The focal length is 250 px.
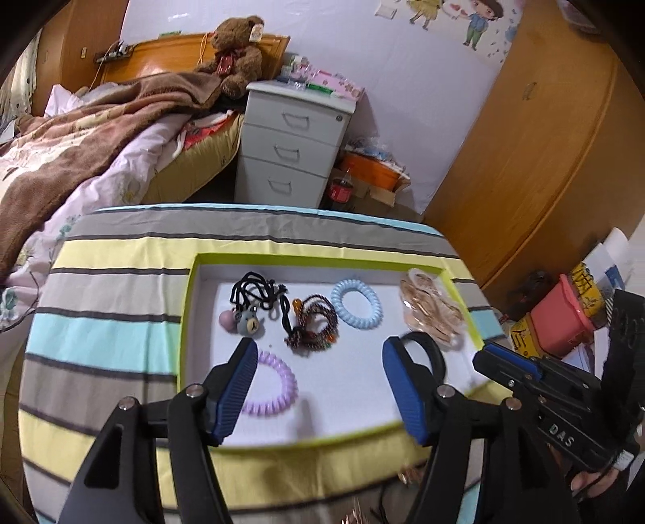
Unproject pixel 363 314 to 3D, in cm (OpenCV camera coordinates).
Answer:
(4.4, 3.6, 24.0)

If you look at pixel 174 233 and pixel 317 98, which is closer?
pixel 174 233

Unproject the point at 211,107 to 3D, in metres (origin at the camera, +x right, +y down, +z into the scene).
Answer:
(-0.416, -0.658, 0.728)

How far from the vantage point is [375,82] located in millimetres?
951

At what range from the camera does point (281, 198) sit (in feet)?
3.349

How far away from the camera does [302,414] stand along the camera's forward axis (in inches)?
6.37

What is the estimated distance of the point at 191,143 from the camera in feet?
2.078

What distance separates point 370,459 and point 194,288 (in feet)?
0.644

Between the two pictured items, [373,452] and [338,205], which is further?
[338,205]

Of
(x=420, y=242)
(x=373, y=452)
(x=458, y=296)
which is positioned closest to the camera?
(x=373, y=452)

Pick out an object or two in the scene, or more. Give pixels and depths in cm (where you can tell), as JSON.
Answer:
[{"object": "black headband", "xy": [423, 351], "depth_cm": 23.1}, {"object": "dark beaded bracelet", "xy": [313, 327]}, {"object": "purple coil tie", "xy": [274, 389]}, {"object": "wooden wardrobe", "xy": [544, 141]}, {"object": "blue coil tie", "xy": [357, 304]}, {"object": "bear charm", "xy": [252, 310], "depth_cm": 19.1}]

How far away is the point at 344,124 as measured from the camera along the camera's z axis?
0.755m

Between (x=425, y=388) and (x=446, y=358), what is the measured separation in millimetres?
192

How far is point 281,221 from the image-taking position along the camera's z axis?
0.301 meters

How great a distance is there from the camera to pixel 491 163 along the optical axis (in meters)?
0.757

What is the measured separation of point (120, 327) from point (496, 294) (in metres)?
0.968

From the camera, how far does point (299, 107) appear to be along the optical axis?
2.380ft

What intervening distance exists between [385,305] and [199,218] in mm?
234
